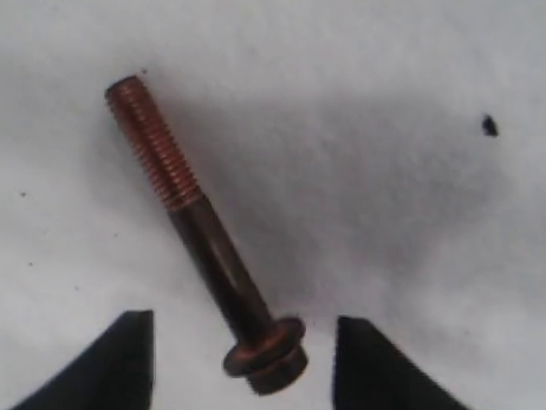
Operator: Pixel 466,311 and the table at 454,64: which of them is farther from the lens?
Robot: pixel 466,311
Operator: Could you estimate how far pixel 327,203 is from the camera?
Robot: 13.3 centimeters
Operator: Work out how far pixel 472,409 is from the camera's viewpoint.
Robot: 8.3 centimeters
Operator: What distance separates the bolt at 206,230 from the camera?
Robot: 12.7 centimeters
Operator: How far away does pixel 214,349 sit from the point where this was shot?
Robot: 15.9 centimeters
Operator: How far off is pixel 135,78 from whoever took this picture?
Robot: 12.6 centimeters
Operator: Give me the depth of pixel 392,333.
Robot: 14.4 centimeters
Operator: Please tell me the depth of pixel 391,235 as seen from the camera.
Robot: 13.3 centimeters
